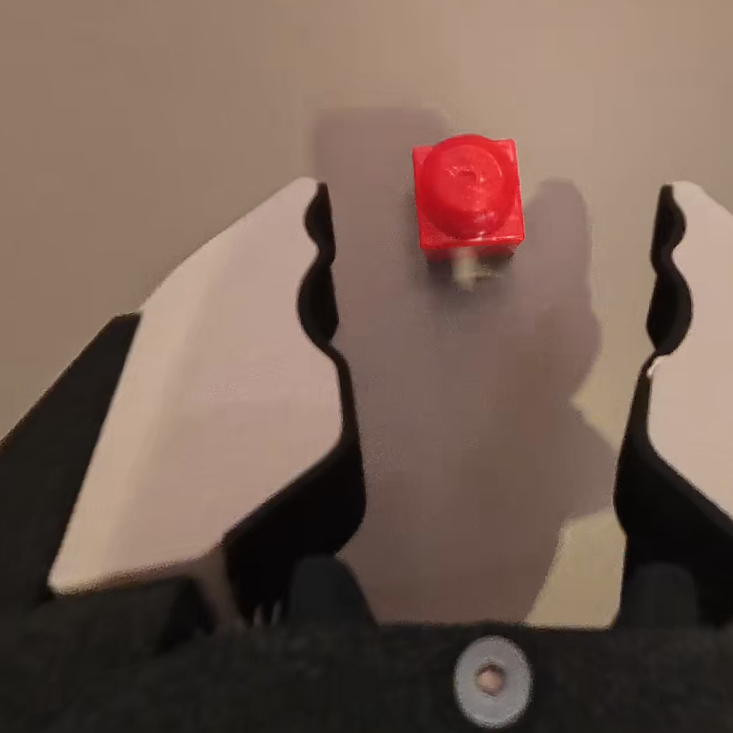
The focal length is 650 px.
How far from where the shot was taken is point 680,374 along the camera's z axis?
77 mm

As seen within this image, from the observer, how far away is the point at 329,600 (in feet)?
0.211

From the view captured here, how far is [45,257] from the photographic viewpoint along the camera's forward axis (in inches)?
9.61

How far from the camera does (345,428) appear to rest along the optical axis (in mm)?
78

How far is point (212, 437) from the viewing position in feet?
0.263

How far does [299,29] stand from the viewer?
0.225 m

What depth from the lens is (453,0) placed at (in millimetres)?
215

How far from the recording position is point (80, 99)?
238 millimetres

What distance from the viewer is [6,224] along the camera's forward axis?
0.805 ft
